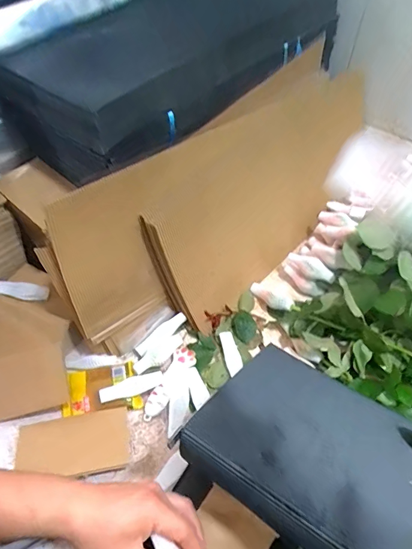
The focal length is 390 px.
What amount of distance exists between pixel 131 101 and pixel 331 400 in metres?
0.42

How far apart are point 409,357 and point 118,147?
48.7cm

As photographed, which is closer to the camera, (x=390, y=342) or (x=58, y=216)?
(x=58, y=216)

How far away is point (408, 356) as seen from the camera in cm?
55.6

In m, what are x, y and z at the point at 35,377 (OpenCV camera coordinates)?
(-0.235, 0.141, 0.537)

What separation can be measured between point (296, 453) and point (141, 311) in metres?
0.32

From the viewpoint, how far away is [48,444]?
55.1 cm

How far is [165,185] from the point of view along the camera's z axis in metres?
0.57

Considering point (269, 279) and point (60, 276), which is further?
point (269, 279)

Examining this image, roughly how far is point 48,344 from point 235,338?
27.9 centimetres

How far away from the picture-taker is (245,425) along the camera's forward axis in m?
0.35

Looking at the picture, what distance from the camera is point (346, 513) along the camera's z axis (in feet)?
1.01

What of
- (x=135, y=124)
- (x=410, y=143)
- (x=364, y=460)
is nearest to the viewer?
(x=364, y=460)

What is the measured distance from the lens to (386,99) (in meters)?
0.78

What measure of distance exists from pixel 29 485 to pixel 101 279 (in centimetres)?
24.8

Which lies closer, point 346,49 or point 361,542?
point 361,542

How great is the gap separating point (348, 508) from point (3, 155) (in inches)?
26.95

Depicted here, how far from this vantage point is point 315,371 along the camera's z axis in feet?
1.76

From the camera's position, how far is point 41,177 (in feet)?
2.05

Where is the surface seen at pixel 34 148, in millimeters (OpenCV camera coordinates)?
(-275, -203, 625)

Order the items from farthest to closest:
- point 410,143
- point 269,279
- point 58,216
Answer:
1. point 410,143
2. point 269,279
3. point 58,216

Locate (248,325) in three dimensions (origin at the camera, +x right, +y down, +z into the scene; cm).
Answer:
(7.0, 8.3, 63.6)

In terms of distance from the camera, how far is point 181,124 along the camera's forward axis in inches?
21.64
